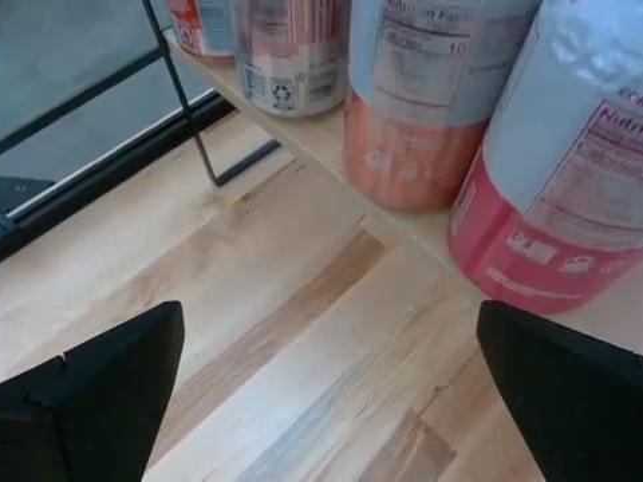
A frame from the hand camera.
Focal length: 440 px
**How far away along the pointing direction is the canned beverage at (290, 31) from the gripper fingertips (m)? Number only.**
0.108

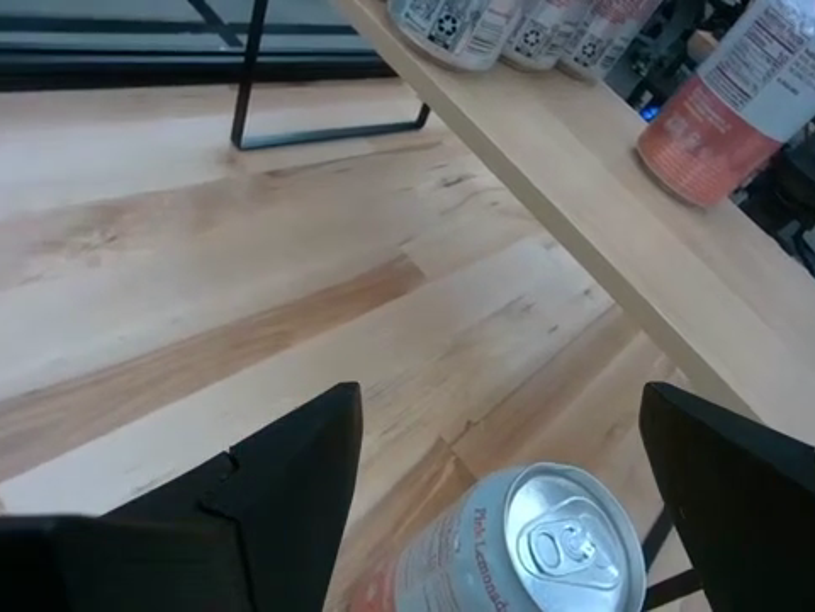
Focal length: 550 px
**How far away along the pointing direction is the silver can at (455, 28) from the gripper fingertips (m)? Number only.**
0.192

